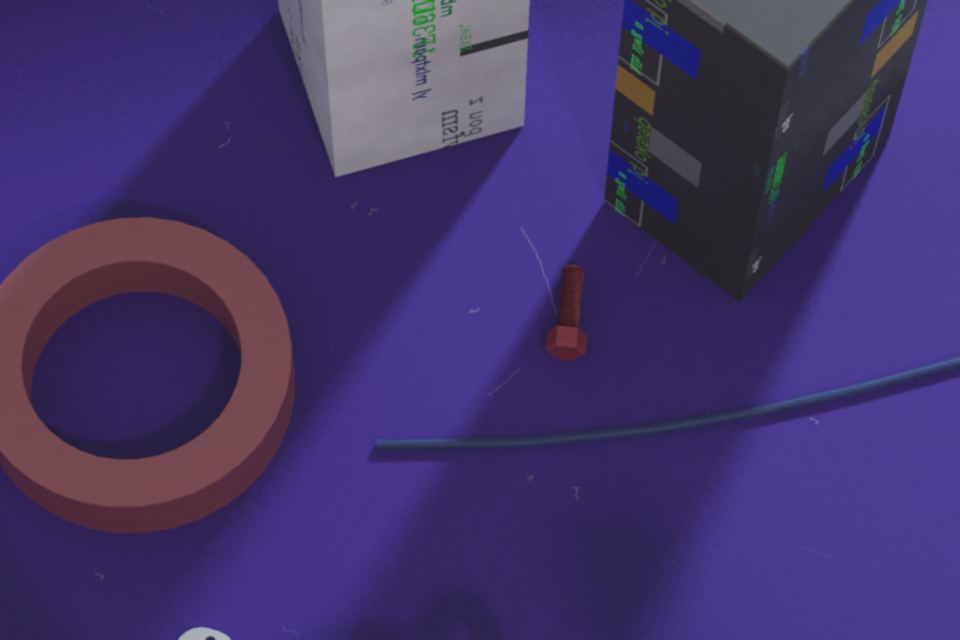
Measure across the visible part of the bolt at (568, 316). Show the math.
Actual span: about 3.5 cm
Edges: (564, 359), (574, 265)
Span in pixels = sqrt((574 - 564)^2 + (359 - 265)^2) = 95 px
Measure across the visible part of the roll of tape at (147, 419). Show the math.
Actual span: about 11.3 cm
Edges: (147, 218), (147, 531)
Span in pixels = 531 - 218 = 313 px
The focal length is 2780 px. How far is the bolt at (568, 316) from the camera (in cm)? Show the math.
Depth = focal length * actual span / span in pixels = 2780 * 3.5 / 95 = 102.4 cm
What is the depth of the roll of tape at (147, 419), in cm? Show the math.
Depth = focal length * actual span / span in pixels = 2780 * 11.3 / 313 = 100.4 cm
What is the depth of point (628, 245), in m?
1.008
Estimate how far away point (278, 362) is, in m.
0.960
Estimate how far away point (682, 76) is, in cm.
90.3
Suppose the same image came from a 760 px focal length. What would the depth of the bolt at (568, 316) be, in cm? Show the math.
Depth = focal length * actual span / span in pixels = 760 * 3.5 / 95 = 28.0 cm
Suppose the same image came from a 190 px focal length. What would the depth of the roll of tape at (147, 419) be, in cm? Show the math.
Depth = focal length * actual span / span in pixels = 190 * 11.3 / 313 = 6.9 cm
